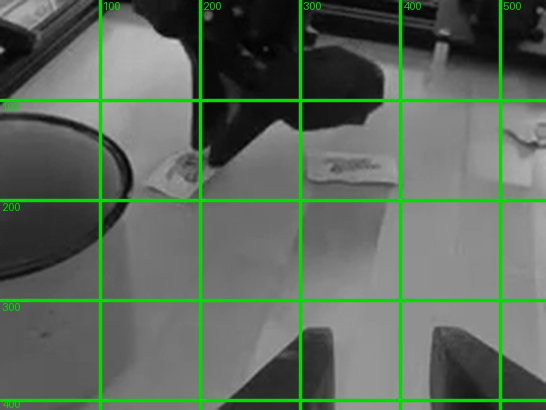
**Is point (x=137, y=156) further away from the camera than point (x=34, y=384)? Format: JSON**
{"value": true}

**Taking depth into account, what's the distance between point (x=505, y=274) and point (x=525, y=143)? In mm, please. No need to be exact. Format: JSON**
{"value_mm": 157}

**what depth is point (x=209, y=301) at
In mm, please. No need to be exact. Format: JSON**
{"value_mm": 376}

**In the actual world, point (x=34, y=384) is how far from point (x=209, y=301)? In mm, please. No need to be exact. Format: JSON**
{"value_mm": 107}

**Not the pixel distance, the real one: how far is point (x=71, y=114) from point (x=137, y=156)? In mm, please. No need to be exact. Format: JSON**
{"value_mm": 76}

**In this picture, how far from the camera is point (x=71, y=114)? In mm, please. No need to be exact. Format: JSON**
{"value_mm": 523}

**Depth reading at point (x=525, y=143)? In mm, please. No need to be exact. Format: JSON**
{"value_mm": 523}

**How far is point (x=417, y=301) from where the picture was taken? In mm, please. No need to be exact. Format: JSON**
{"value_mm": 383}

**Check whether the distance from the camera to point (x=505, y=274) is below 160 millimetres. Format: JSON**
{"value": false}

